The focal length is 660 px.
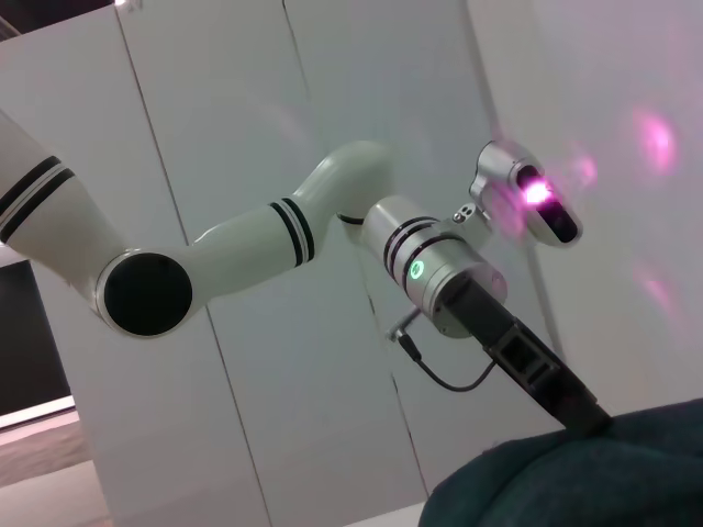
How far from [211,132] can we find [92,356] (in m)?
0.562

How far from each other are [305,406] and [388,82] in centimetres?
71.4

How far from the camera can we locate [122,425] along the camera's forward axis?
1.494 metres

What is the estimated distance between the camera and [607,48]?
31.31 inches

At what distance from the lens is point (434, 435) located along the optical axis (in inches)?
57.77

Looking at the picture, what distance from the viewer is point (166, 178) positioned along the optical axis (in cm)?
138.3

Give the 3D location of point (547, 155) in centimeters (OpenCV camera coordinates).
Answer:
(30.4, -17.8, 107.6)

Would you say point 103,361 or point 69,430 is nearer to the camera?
point 103,361

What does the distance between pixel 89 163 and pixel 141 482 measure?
0.715m

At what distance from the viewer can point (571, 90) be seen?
0.921 m

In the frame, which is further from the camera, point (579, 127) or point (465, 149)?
point (465, 149)

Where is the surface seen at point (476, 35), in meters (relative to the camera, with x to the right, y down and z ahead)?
(0.219, -0.432, 1.254)

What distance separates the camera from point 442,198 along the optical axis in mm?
1337

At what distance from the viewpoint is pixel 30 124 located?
1.390m

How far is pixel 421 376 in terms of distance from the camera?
1457 millimetres

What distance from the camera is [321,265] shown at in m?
1.426

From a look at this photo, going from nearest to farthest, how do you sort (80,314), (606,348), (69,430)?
(606,348) < (80,314) < (69,430)

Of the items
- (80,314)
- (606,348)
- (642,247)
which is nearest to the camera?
(642,247)

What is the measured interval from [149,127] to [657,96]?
1001 millimetres

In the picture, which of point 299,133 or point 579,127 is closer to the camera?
point 579,127

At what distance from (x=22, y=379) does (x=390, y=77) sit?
425.3 cm

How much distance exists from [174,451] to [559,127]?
1.066 m

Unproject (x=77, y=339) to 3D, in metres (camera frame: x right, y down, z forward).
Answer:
(-0.617, 0.162, 1.470)
